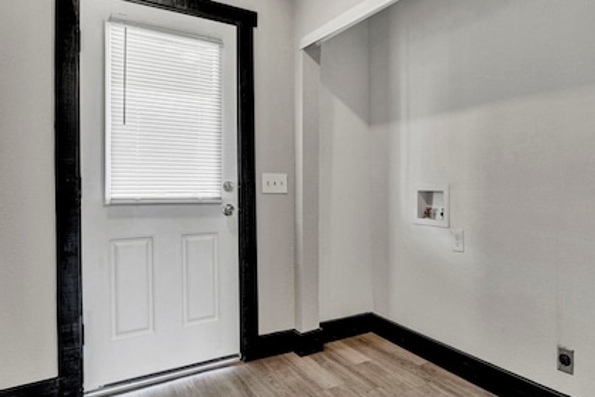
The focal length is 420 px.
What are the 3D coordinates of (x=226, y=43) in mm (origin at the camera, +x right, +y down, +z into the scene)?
(-416, -938, 2567)

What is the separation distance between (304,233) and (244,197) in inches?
17.4

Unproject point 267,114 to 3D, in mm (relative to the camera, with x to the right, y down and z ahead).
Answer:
(-178, -538, 2675)

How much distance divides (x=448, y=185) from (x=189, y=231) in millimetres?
1533

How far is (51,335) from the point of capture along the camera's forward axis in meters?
2.17

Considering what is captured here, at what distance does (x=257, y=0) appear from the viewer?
266cm

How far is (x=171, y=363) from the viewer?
245cm

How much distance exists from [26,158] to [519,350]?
100 inches

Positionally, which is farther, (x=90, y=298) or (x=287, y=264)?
(x=287, y=264)

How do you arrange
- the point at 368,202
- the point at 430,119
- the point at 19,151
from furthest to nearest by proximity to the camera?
the point at 368,202 > the point at 430,119 > the point at 19,151

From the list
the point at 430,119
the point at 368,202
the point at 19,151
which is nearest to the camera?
the point at 19,151

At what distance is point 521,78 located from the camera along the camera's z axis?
6.34 feet

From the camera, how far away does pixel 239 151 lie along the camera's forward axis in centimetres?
260

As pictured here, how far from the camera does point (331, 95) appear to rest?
2.90m

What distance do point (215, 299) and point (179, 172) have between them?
30.8 inches

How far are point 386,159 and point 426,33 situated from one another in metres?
0.87

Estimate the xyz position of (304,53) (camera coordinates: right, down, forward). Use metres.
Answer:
(0.05, -0.93, 2.66)

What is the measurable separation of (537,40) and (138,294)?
242 cm

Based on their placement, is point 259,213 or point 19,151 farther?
point 259,213

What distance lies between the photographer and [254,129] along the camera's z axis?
263 centimetres

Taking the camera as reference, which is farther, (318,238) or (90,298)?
(318,238)

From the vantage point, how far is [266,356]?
267 cm

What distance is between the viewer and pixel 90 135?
2.26 meters
